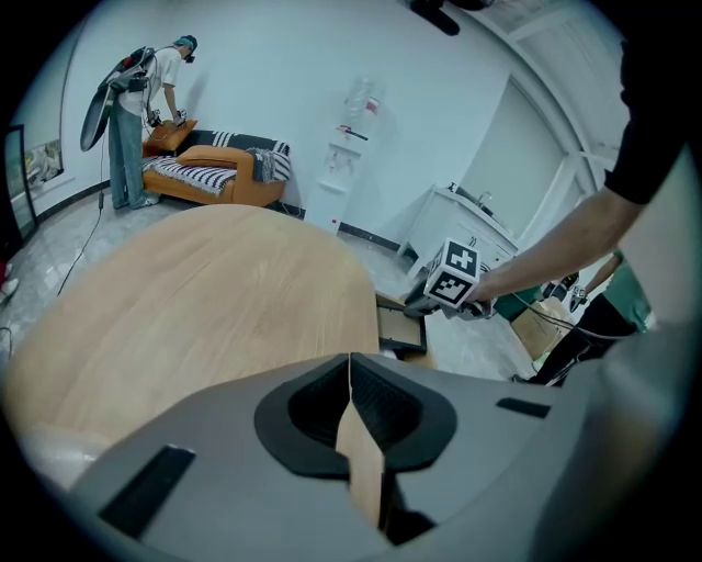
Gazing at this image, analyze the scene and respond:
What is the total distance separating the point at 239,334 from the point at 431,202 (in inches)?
67.20

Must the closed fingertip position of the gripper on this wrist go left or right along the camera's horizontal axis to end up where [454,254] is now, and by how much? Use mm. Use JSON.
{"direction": "right", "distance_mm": 158}

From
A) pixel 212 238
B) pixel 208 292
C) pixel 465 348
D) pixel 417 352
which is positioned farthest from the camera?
pixel 465 348

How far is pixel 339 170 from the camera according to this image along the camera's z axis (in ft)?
3.587

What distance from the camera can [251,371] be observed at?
0.144 meters

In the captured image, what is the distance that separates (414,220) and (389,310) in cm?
150.4

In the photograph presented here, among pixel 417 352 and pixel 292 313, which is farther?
pixel 417 352

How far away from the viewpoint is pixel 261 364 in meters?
0.153

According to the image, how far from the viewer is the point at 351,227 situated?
1.676 metres

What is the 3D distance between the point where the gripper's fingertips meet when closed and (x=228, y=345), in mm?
148

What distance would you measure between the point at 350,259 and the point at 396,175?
4.544ft

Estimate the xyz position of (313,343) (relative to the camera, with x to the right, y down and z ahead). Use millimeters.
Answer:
(-44, 84, 198)

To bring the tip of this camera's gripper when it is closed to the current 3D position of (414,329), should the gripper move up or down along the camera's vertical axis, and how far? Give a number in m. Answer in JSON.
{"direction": "down", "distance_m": 0.070}

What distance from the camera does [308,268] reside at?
0.307 metres

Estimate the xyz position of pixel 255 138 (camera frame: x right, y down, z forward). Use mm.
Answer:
(-838, -1241, 1112)

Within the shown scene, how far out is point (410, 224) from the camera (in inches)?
64.34

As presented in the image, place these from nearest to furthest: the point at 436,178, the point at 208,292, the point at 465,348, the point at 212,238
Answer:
1. the point at 208,292
2. the point at 212,238
3. the point at 465,348
4. the point at 436,178

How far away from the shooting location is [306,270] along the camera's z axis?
301mm

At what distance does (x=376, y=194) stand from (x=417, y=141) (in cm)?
62.6

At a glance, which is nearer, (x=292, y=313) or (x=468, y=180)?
(x=292, y=313)

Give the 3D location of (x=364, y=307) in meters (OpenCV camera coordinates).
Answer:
(0.029, 0.055, 0.282)

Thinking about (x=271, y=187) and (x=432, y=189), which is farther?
(x=432, y=189)

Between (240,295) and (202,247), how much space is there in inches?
5.52

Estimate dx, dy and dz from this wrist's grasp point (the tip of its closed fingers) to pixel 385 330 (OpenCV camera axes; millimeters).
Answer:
(78, 72, 254)

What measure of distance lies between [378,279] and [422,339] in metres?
0.918

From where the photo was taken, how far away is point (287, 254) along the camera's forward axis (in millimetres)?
318

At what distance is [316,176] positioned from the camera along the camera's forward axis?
1.113m
